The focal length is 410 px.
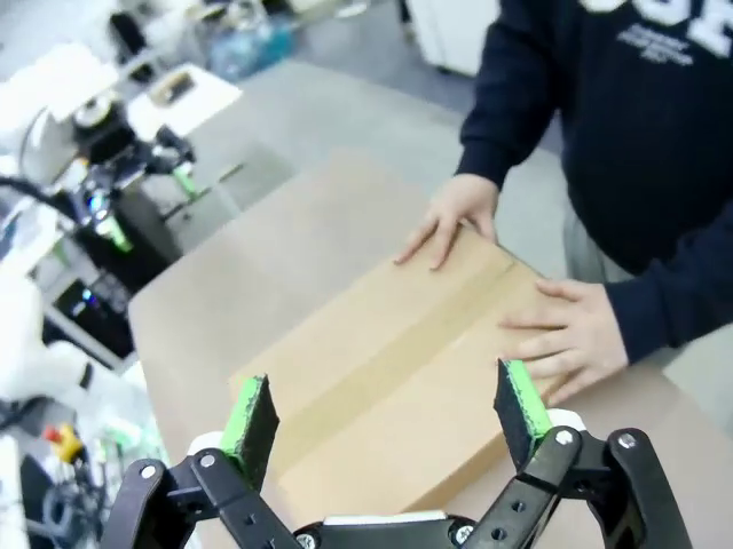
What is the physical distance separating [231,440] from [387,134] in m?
2.351

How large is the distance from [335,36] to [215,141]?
1.689 metres

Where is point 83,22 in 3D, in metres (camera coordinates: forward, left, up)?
(3.113, 3.100, 2.854)

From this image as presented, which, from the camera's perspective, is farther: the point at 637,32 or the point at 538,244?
the point at 538,244

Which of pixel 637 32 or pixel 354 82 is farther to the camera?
pixel 354 82

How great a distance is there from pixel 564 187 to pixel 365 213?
1291mm

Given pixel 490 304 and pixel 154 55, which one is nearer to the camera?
pixel 490 304

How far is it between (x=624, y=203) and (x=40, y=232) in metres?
1.902

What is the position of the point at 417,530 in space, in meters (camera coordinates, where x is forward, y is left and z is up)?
(0.077, -0.011, -0.052)

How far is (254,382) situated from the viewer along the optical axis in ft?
0.430

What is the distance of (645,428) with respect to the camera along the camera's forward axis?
381mm

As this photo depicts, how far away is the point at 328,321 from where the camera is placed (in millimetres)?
477

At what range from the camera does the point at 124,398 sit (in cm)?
69.5

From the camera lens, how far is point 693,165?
1.086 feet

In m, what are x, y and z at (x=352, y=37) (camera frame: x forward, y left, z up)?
(3.387, 0.140, 2.277)

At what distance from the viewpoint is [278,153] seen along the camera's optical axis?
8.221ft

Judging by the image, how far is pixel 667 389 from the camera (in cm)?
39.5

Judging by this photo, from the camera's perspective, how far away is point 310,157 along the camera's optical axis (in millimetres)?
2368

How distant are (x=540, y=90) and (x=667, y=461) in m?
0.481

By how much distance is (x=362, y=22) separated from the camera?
3.610 metres

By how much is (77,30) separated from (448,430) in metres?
5.155

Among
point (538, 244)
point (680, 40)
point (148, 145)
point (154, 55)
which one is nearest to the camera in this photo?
point (680, 40)

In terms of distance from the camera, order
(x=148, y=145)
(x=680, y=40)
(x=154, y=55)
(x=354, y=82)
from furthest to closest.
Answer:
(x=154, y=55), (x=354, y=82), (x=148, y=145), (x=680, y=40)
